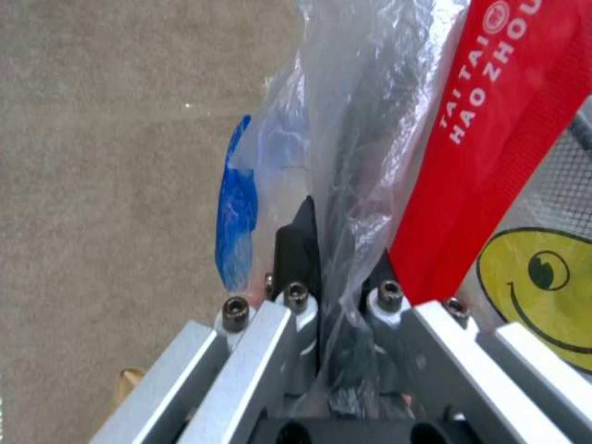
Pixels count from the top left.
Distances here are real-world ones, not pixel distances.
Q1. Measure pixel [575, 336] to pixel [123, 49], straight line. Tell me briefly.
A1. roughly 78.4 centimeters

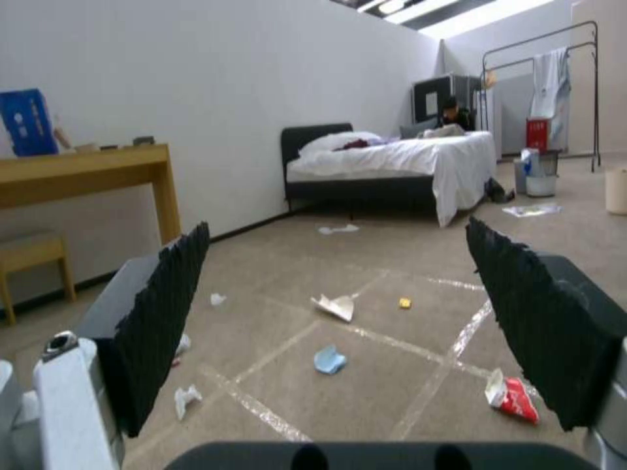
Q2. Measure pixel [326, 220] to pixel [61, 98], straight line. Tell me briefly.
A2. roughly 240.1 centimeters

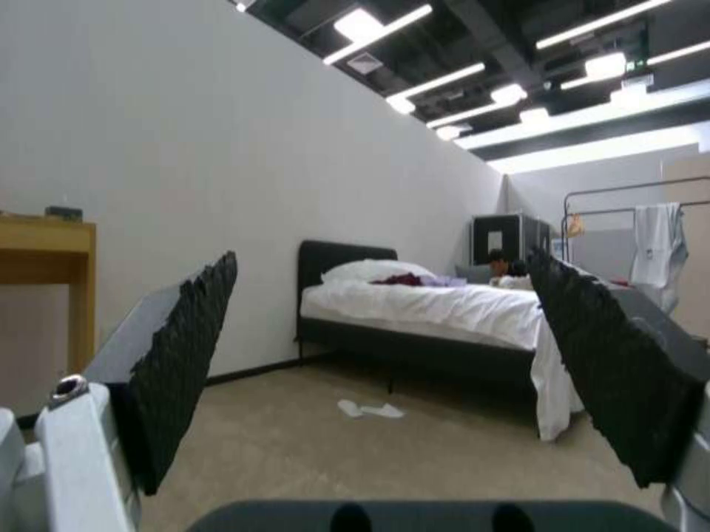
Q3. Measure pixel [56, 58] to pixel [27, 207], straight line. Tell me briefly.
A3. roughly 62.5 centimeters

